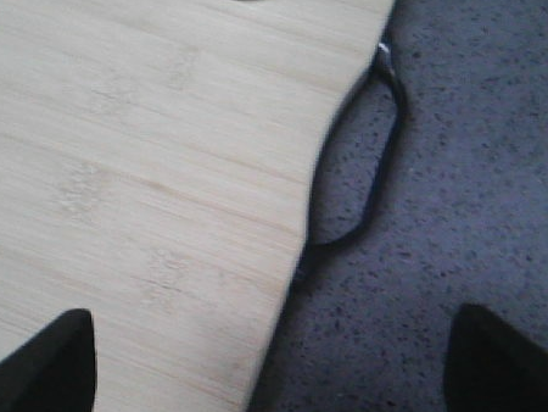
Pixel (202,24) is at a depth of 24cm.
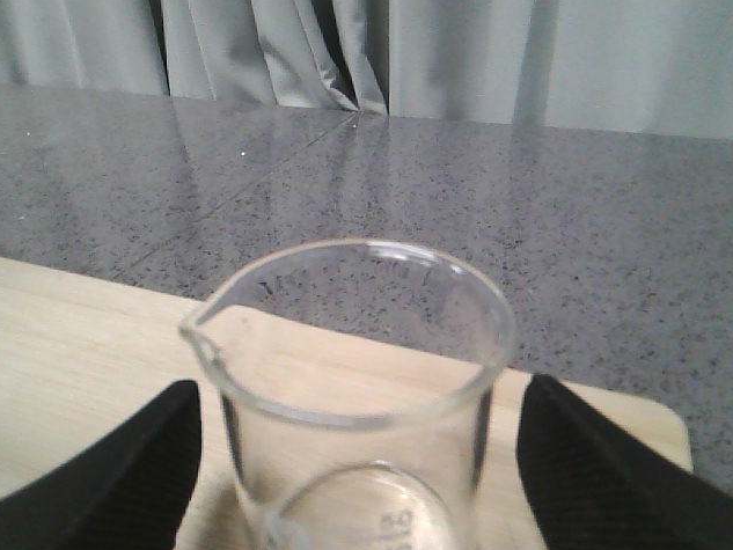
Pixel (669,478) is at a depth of 8cm.
